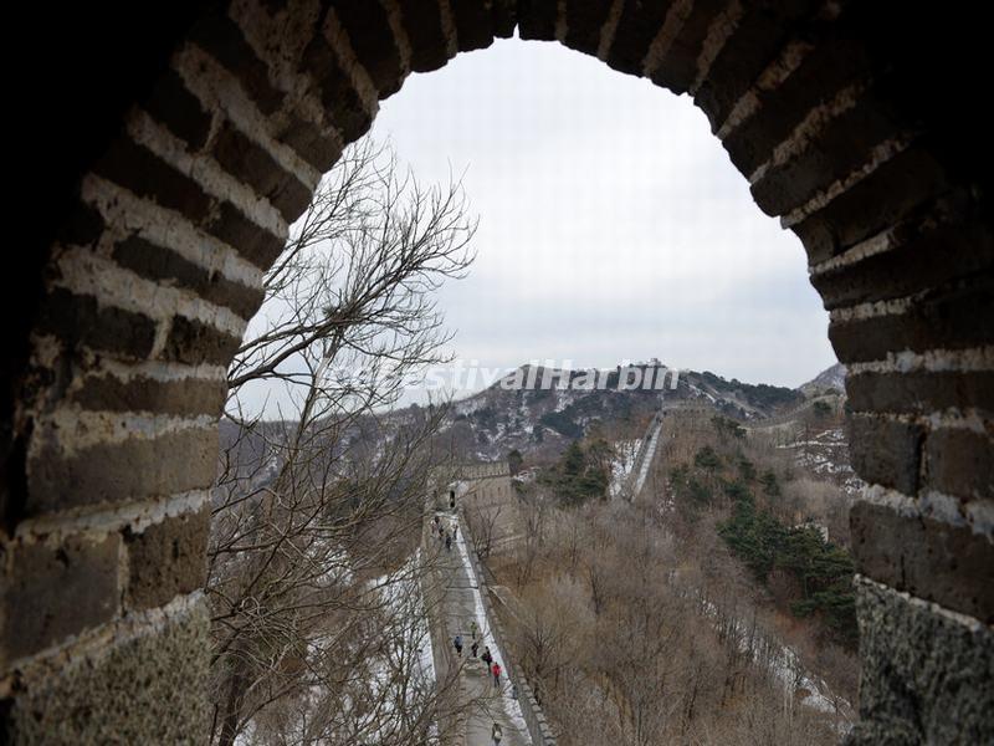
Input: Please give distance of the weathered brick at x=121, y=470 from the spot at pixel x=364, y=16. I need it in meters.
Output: 1.0
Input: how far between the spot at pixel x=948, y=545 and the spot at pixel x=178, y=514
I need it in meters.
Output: 1.5
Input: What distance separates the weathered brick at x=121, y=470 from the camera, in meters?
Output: 1.5
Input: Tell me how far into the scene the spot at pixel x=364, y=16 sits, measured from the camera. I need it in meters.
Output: 1.6
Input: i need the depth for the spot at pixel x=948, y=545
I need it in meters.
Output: 1.6
